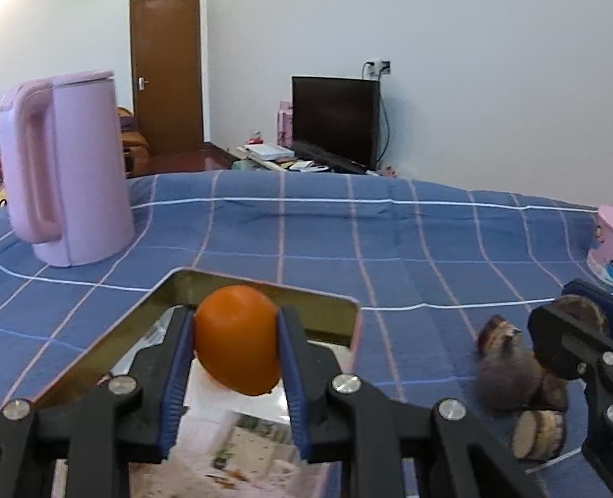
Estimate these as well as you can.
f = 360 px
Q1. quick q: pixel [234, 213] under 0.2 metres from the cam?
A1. No.

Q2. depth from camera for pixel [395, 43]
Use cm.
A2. 149.5 centimetres.

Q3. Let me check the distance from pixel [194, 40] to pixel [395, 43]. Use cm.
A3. 316.6 centimetres.

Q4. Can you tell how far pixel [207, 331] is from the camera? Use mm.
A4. 111 millimetres.

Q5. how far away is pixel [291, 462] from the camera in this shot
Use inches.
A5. 7.0 inches.

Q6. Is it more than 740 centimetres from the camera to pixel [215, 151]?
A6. No.

